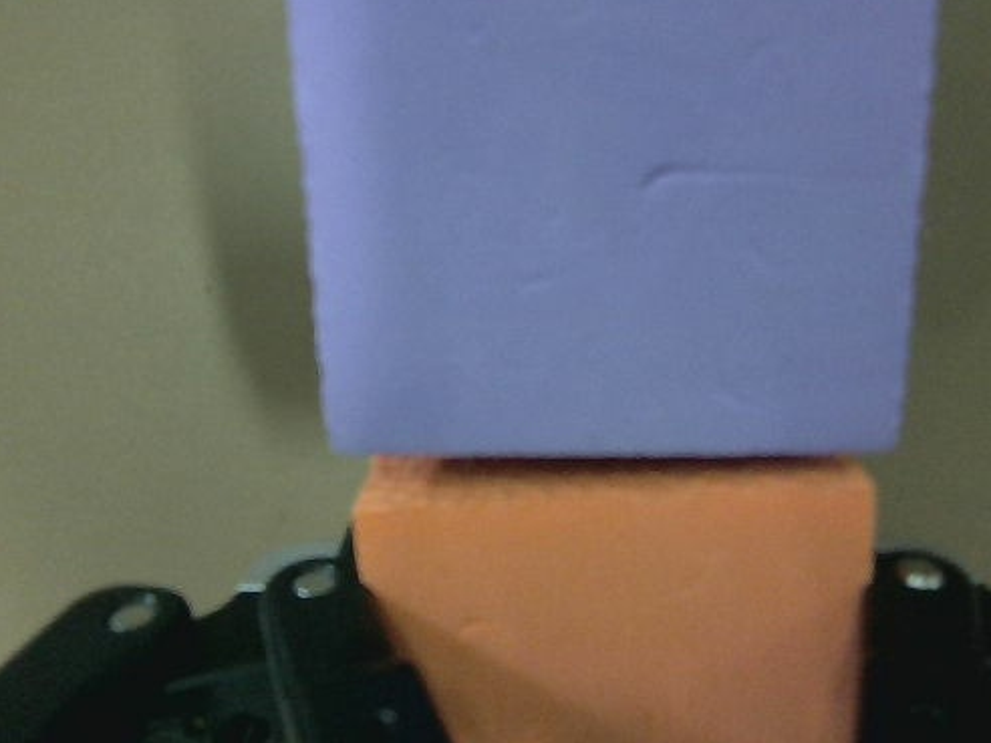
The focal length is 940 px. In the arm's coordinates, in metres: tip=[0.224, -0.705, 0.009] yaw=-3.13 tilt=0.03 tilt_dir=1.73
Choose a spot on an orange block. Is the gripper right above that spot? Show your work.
Orange block: pixel (615, 586)
Where the gripper would land: (591, 486)
Error right in the picture ~ -0.001 m
Error up in the picture ~ 0.016 m, after correcting for the viewing angle (in raw pixels, the point is below the landing spot)
Picture right, in the arm's axes = (cos(yaw), sin(yaw)) = (cos(-3.13), sin(-3.13)) = (-1.000, -0.012)
Picture up, in the arm's axes = (-sin(yaw), cos(yaw)) = (0.012, -1.000)
Move = error right * picture right + error up * picture up = -0.001 * (-1.000, -0.012) + 0.016 * (0.012, -1.000) = (0.001, -0.016) m
New position = tip + move = (0.224, -0.705) + (0.001, -0.016) = (0.225, -0.721) m
Distance to move = sqrt(0.001**2 + (-0.016)**2) = 0.016 m
Lined up (within 0.02 m)? 0.016 < 0.02, so yes
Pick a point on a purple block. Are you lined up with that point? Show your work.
Purple block: pixel (611, 152)
Where the gripper would land: (591, 486)
Error right in the picture ~ -0.001 m
Error up in the picture ~ 0.064 m
Picture right, in the arm's axes = (cos(yaw), sin(yaw)) = (cos(-3.13), sin(-3.13)) = (-1.000, -0.012)
Picture up, in the arm's axes = (-sin(yaw), cos(yaw)) = (0.012, -1.000)
Move = error right * picture right + error up * picture up = -0.001 * (-1.000, -0.012) + 0.064 * (0.012, -1.000) = (0.002, -0.064) m
New position = tip + move = (0.224, -0.705) + (0.002, -0.064) = (0.226, -0.769) m
Distance to move = sqrt(0.002**2 + (-0.064)**2) = 0.064 m
Lined up (within 0.02 m)? 0.064 >= 0.02, so no
